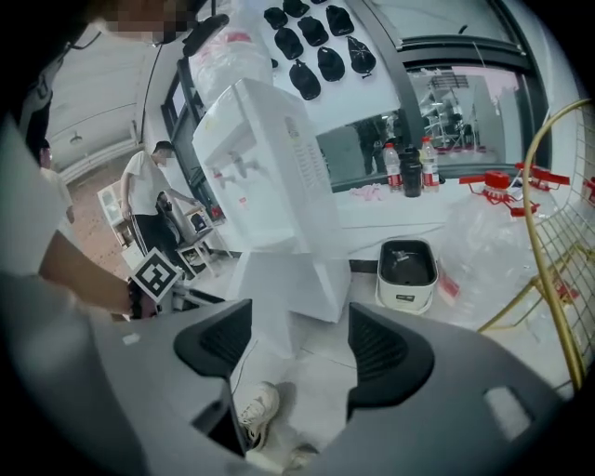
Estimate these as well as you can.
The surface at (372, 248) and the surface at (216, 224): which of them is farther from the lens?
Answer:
surface at (216, 224)
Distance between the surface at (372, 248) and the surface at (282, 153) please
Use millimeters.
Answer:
565
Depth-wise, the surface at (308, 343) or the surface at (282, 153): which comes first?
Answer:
surface at (282, 153)
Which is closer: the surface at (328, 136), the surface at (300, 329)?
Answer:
surface at (300, 329)
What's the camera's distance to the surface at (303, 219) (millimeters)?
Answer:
345
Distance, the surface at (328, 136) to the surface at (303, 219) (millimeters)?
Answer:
775
